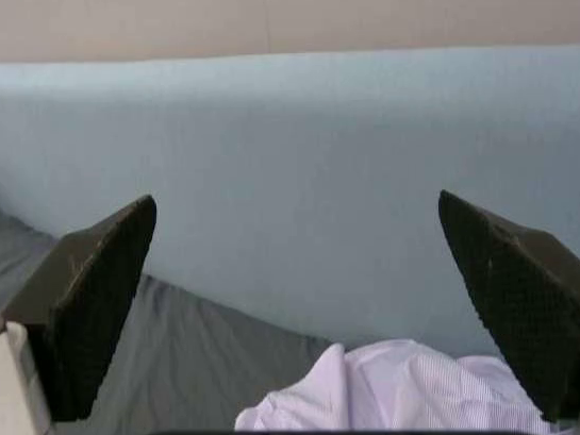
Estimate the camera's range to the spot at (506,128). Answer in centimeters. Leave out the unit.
41.7
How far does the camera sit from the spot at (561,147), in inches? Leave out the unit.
15.8
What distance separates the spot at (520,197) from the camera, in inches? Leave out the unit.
17.2
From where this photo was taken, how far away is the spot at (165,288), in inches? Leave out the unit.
32.1
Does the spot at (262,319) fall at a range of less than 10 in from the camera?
no
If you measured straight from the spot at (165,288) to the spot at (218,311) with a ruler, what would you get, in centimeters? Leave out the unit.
15.5
